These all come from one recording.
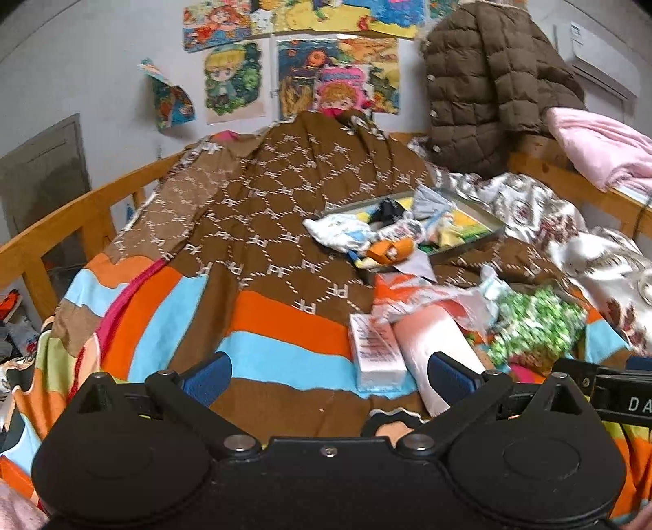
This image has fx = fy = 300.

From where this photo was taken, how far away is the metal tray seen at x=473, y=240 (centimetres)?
56.9
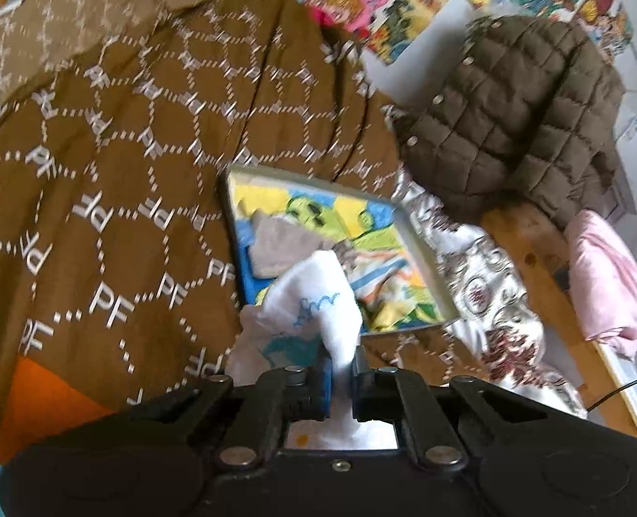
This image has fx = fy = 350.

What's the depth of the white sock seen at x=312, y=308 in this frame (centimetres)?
12.4
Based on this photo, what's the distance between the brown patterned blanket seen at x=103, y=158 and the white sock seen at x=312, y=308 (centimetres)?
24.5
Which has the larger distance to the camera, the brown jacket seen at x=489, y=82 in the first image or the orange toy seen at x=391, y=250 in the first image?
brown jacket
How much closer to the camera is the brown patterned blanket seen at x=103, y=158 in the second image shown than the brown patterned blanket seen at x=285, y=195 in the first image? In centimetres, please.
41.0
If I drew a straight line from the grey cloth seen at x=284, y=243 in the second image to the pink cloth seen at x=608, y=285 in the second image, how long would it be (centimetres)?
60.4
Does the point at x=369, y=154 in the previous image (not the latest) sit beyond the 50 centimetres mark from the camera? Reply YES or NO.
YES
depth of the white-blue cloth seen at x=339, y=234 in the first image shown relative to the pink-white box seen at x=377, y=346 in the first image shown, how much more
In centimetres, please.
22.1
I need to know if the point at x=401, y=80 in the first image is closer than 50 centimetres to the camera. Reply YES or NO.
NO
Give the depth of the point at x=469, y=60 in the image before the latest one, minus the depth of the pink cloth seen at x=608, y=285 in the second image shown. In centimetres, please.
22.0
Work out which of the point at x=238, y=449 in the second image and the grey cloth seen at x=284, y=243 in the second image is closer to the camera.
point at x=238, y=449 in the second image
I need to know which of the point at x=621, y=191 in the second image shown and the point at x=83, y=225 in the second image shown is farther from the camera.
point at x=621, y=191 in the second image shown
